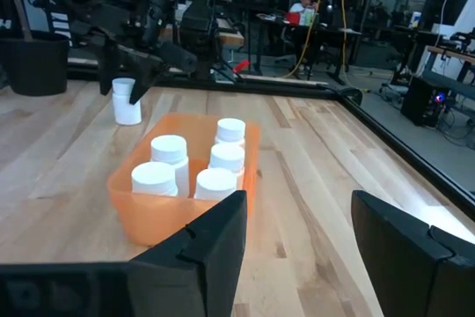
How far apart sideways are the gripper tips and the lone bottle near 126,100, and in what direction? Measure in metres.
0.256 metres left
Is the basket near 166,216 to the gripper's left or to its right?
Left
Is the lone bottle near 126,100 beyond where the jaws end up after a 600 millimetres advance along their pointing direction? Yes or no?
No
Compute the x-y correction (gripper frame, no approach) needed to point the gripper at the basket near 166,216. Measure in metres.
0.105 metres left, then 0.074 metres down
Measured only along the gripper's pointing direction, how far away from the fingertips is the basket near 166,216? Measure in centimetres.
~11.2 centimetres
